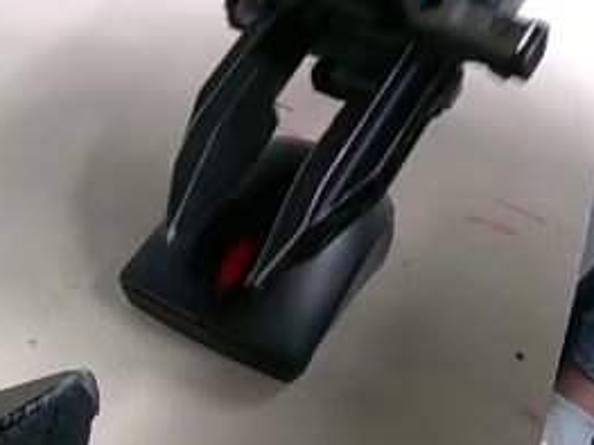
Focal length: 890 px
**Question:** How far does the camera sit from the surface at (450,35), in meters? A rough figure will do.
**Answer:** Approx. 0.23 m

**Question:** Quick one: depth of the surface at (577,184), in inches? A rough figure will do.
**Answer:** Approx. 15 in

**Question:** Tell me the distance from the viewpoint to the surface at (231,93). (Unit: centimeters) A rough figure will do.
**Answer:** Approx. 25 cm

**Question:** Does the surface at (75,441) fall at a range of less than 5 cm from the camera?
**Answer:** No

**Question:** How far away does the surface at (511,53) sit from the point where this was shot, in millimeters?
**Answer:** Approx. 229 mm

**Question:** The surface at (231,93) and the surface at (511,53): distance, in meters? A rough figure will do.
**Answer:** Approx. 0.07 m

